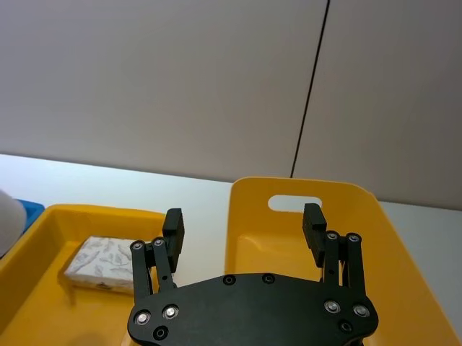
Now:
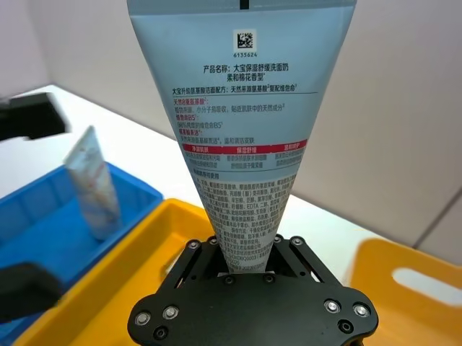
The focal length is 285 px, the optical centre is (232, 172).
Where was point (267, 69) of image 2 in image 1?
out of view
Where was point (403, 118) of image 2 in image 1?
[240, 80]
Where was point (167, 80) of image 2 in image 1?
out of view
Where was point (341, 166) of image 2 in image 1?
[210, 135]
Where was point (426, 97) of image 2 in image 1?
[249, 60]
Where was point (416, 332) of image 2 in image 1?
[299, 243]
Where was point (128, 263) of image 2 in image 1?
[19, 281]
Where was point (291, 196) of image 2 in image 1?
[179, 177]
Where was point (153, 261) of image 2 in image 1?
[51, 273]
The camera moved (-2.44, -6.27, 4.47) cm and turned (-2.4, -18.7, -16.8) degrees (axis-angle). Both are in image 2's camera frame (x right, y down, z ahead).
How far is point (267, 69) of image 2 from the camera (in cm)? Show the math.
Same point in image 1: out of view, so can't triangulate
Depth ≈ 8.3 cm
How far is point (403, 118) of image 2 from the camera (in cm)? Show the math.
Same point in image 1: (240, 80)
Lens distortion: small
Corrected for the turn = (240, 80) rotated by (2.4, 18.7, 16.8) degrees = (369, 80)
Shift in y = 80 - 118 = -38 px
Pixels from centre = 80 - 172 = -92 px
Depth = (focal length * move down - pixels from centre * move ahead) / shift = (285 * (-6.27) - (-92) * 4.47) / (-38) = (-1786.95 - (-411.24)) / (-38) = -1375.71 / (-38) = 36.2 cm
